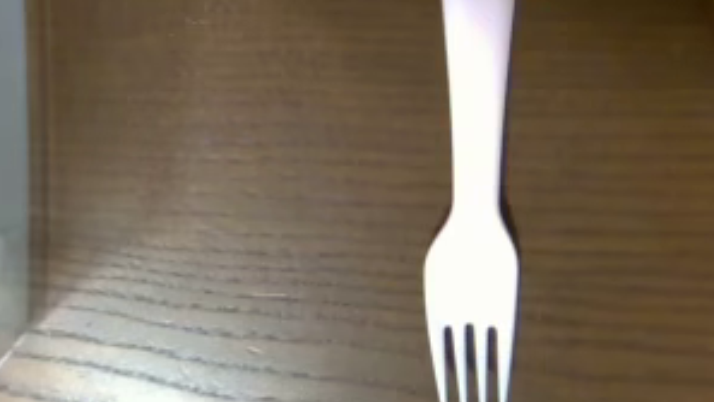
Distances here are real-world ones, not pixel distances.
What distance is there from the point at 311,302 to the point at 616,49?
10.9 cm

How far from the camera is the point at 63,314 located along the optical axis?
0.769 feet

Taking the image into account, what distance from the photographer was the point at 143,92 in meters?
0.226

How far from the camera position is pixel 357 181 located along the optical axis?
0.759ft

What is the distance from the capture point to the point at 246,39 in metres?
0.225

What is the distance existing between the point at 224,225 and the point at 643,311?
0.121m

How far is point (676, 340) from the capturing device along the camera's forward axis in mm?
240

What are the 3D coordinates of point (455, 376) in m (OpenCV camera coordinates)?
(0.028, 0.052, 0.240)

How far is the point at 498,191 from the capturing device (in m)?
0.232

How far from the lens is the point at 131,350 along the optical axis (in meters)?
0.237

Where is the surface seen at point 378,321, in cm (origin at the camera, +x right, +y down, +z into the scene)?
(0.5, 3.6, 23.8)

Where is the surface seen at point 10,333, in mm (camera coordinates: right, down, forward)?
(-111, 43, 235)

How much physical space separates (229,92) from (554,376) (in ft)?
0.411

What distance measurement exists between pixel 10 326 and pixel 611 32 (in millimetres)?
197

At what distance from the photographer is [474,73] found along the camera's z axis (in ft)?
0.730

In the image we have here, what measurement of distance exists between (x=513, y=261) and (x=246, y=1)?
0.105 metres

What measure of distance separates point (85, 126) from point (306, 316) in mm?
88

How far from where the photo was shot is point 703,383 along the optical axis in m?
0.243
